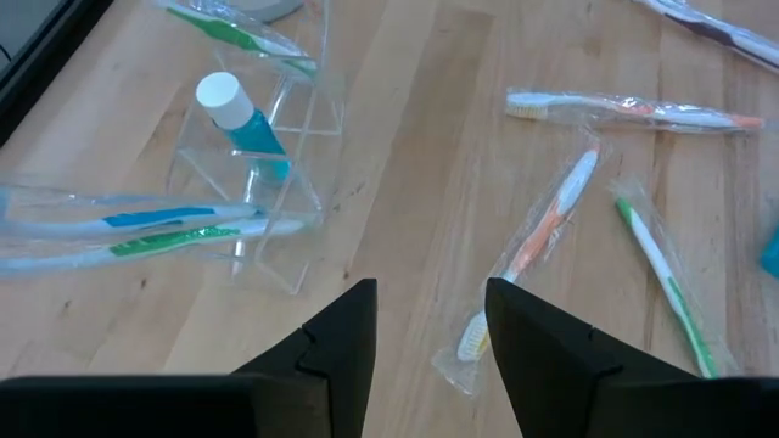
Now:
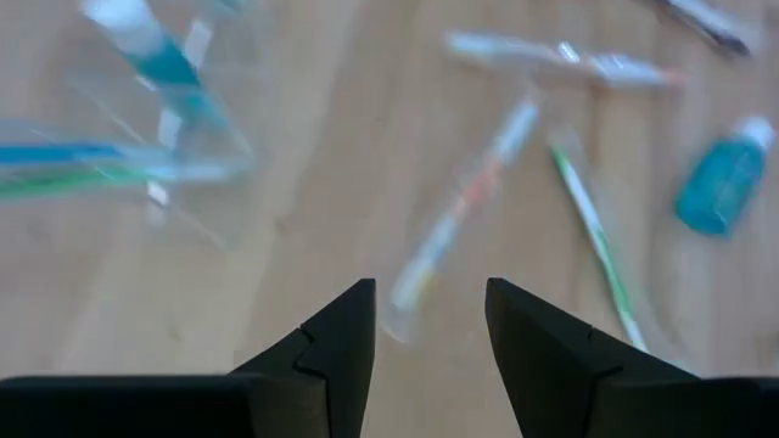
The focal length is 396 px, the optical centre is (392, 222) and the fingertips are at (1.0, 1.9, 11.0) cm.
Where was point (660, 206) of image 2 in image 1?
[742, 257]
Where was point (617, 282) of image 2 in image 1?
[694, 334]
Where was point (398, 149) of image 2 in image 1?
[458, 204]
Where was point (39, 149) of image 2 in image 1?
[154, 213]
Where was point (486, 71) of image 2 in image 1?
[543, 123]
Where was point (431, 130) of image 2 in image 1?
[490, 184]
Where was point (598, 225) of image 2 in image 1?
[669, 275]
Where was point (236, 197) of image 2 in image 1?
[308, 251]
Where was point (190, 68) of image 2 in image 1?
[275, 137]
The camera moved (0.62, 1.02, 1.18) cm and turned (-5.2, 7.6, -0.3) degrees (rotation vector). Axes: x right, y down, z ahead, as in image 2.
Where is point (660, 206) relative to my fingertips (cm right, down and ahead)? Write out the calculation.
Match in image 1: (742, 257)
Lens distortion: small
Corrected for the turn = (742, 257) rotated by (5.2, -7.6, 0.3) degrees = (657, 221)
Shift in y = 221 - 206 = 15 px
Pixels from centre = 221 - 222 = -1 px
Depth = (focal length * move down - pixels from centre * move ahead) / shift = (396 * 1.02 - (-1) * 1.18) / 15 = (403.92 - (-1.18)) / 15 = 405.1 / 15 = 27.0 cm
Right of the camera ≈ 18.5 cm
Down from the camera ≈ -1.2 cm
Offset = (right, down, depth) - fingertips = (18.5, -1.2, 27.0) - (1.0, 1.9, 11.0) = (17.5, -3.1, 16.0) cm
Between the fingers? no
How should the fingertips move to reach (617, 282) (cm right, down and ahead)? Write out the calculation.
Match in image 1: (694, 334)
Lens distortion: small, but the parallax is too slight for a reliable depth
Depth ≈ 24.6 cm
Right of the camera = (x - centre x) * depth / focal length = (617 - 392) * 24.6 / 396 = 14.0 cm
Down from the camera = (y - centre y) * depth / focal length = (282 - 222) * 24.6 / 396 = 3.7 cm
Offset = (right, down, depth) - fingertips = (14.0, 3.7, 24.6) - (1.0, 1.9, 11.0) = (13.0, 1.8, 13.6) cm
Between the fingers? no
